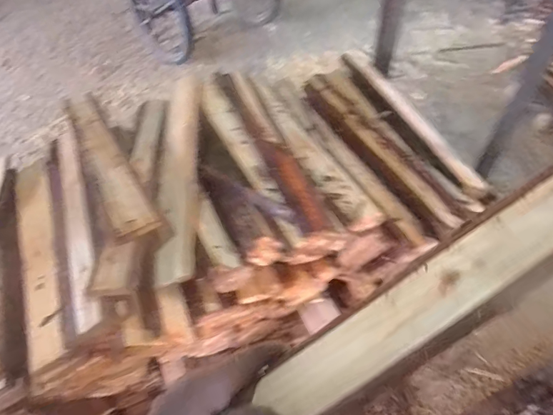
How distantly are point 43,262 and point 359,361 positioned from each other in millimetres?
586

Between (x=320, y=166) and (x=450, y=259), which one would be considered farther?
(x=320, y=166)

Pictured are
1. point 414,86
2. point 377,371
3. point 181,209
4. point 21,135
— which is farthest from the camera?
point 414,86

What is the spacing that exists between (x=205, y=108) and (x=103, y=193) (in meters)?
0.274

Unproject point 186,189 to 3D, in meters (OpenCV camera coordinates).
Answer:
(-0.153, -0.030, 0.692)

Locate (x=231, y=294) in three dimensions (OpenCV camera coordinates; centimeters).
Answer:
(-6.9, 13.3, 63.0)

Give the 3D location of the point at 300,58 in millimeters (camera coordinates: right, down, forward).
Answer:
(154, -969, 2682)

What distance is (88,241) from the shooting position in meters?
0.654

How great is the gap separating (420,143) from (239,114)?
0.384m

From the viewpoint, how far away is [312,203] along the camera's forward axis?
640 mm

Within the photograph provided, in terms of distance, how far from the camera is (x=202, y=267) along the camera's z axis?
0.599 m

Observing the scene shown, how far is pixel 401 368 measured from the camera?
332 millimetres

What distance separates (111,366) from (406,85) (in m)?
2.530

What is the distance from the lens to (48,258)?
0.692 m

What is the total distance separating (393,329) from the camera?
0.340 meters

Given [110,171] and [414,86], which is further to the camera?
[414,86]

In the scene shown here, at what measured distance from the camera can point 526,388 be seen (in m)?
0.254

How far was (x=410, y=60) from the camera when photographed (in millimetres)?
2703

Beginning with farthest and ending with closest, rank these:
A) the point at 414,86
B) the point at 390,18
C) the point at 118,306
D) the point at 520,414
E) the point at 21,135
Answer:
the point at 414,86, the point at 21,135, the point at 390,18, the point at 118,306, the point at 520,414

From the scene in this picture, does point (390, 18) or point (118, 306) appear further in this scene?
point (390, 18)

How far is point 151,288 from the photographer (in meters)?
0.582

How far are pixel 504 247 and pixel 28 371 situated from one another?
628 mm

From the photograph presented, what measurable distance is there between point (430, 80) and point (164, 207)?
243.5cm
